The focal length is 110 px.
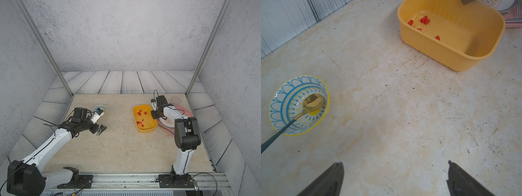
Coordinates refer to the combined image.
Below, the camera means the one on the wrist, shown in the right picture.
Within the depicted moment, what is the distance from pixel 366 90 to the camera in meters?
0.28

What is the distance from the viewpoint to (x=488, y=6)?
0.961 ft

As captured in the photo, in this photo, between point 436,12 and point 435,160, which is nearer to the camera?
point 435,160

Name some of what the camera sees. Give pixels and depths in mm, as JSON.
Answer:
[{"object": "blue-patterned bowl", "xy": [298, 105], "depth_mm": 256}, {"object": "gold spoon", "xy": [313, 102], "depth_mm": 249}, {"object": "box", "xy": [451, 56], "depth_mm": 271}]

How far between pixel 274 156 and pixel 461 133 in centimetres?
41.8

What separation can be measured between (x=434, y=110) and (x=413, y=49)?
17.4cm

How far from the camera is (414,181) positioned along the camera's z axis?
0.21 metres

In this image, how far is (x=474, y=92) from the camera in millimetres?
277

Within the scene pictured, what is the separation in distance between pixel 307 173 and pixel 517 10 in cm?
72.0

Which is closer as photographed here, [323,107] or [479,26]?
[323,107]

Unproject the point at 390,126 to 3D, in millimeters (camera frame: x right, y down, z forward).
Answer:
(-2, 62, 252)

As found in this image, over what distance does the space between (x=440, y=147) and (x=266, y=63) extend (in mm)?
514

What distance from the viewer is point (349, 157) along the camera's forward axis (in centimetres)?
23.1

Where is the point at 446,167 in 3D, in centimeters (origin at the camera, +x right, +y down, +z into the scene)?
(11.5, 13.6, 22.3)

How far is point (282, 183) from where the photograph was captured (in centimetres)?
21.5

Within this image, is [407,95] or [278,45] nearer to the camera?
[407,95]

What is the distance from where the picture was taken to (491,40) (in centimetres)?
29.3

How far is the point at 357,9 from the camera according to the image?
0.39 m
